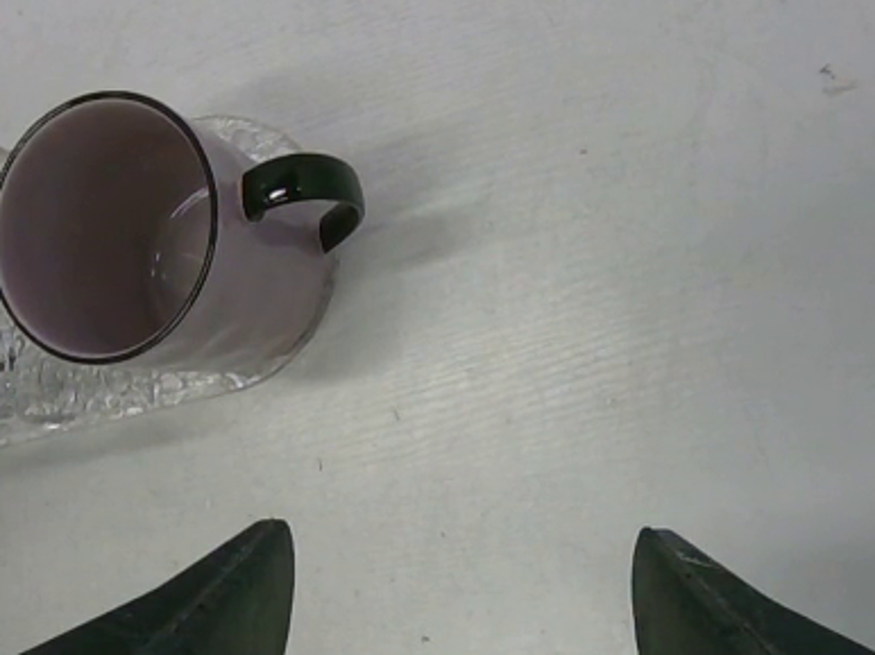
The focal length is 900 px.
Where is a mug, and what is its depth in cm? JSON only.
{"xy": [141, 252], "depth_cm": 36.0}
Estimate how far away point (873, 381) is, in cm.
30.4
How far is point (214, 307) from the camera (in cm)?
28.3
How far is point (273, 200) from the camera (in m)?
0.28
